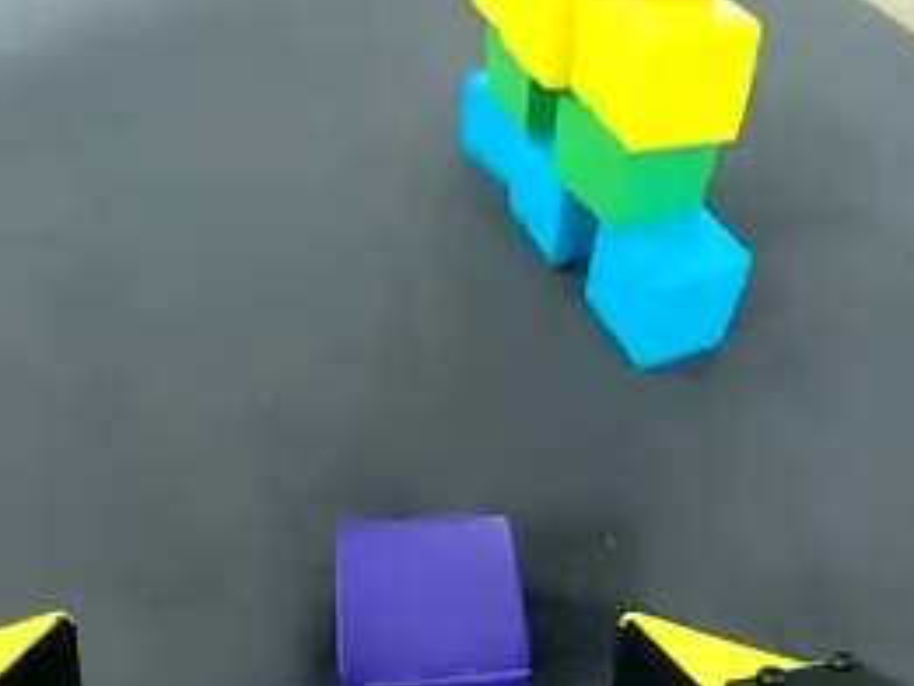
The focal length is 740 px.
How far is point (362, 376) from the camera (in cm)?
18.5
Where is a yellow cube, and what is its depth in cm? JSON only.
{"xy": [667, 61], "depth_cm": 13.1}
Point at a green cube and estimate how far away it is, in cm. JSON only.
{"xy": [618, 183], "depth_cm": 16.2}
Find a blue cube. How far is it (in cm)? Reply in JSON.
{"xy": [667, 285], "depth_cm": 16.3}
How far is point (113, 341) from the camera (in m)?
0.198
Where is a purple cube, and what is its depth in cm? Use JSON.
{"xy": [432, 628], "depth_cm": 11.1}
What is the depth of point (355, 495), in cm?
16.3
